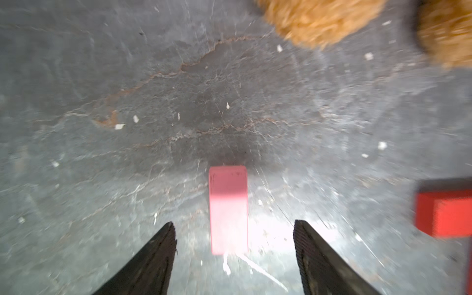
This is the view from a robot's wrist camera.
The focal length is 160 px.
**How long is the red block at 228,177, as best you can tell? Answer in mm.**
62 millimetres

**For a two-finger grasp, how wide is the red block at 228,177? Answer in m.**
0.028 metres

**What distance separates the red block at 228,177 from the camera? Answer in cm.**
11.9 centimetres

